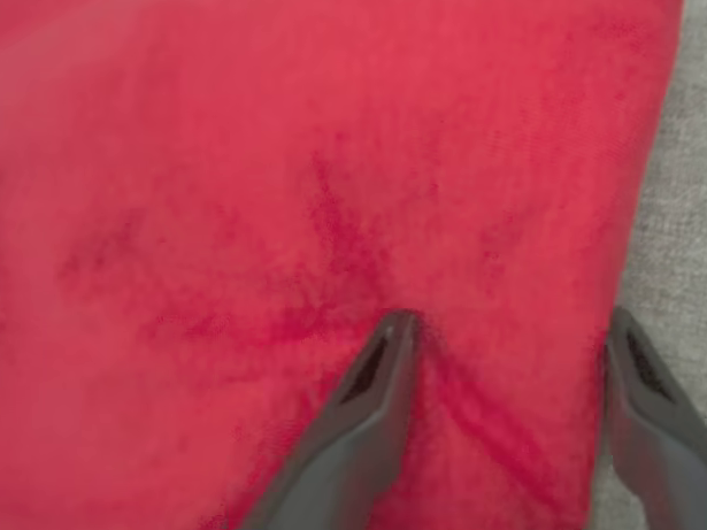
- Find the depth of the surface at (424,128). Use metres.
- About 0.099 m
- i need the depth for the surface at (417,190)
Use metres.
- About 0.101 m
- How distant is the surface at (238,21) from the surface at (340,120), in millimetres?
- About 28 mm
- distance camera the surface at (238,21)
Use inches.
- About 4.4 in
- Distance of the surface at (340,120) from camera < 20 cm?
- Yes
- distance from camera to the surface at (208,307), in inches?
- About 4.5 in
